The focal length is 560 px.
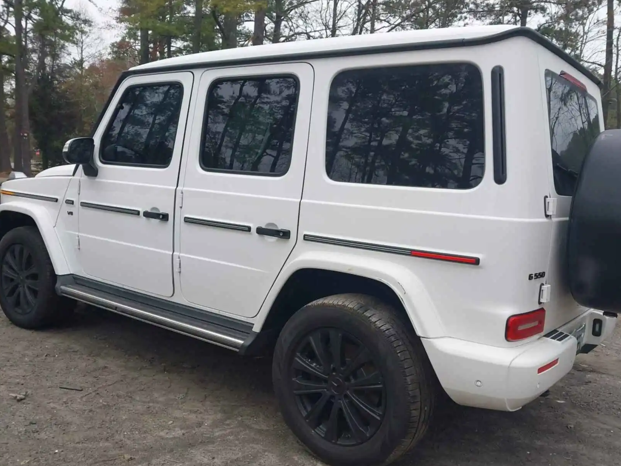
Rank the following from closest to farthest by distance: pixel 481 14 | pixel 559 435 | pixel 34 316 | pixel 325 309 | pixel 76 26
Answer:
pixel 325 309 → pixel 559 435 → pixel 34 316 → pixel 481 14 → pixel 76 26

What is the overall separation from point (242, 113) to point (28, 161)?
2068 cm

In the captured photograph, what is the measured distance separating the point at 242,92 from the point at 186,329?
1.49 metres

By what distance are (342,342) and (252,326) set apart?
2.23 feet

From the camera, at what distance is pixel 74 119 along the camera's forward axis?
26.6 metres

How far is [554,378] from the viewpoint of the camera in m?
2.56

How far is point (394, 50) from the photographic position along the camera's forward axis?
2786mm

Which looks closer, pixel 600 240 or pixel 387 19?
pixel 600 240

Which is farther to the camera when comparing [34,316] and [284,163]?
[34,316]

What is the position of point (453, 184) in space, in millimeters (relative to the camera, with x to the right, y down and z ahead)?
(665, -226, 2595)

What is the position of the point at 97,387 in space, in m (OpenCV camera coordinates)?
(-1.43, 1.03, 3.74)

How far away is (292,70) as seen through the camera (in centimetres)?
320

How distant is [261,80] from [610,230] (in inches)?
81.1

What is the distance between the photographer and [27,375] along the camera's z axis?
3.87m

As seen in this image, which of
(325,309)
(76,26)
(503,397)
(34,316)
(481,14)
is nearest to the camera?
(503,397)

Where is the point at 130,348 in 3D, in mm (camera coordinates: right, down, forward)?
(-1440, 930, 4496)

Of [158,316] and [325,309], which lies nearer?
[325,309]

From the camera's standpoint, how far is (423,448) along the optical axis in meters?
3.12

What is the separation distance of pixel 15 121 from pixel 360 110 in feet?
84.6

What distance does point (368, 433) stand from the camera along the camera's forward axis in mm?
2730

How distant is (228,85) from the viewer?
3.52 m

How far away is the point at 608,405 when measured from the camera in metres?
3.79

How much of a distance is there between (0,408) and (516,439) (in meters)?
3.11
